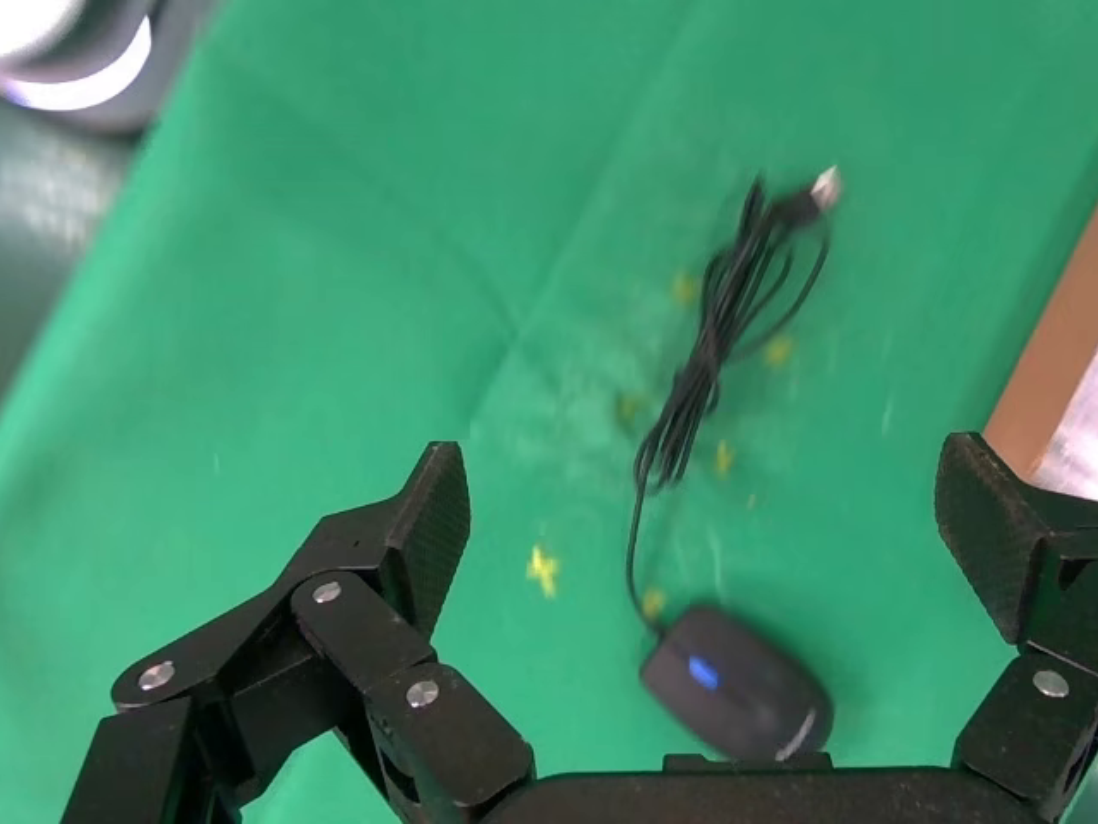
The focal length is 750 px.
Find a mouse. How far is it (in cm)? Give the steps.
Position in the image: (731, 685)
Edge pixels: (704, 742), (774, 645)
Apparent span = √((774 - 704)² + (742 - 645)²) = 120 px
Real span ≈ 5.7 cm
Depth = focal length × real span / apparent span = 750 × 5.7 / 120 = 35.6 cm
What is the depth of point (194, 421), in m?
0.296
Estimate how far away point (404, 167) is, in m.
0.299
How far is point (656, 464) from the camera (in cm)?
33.8
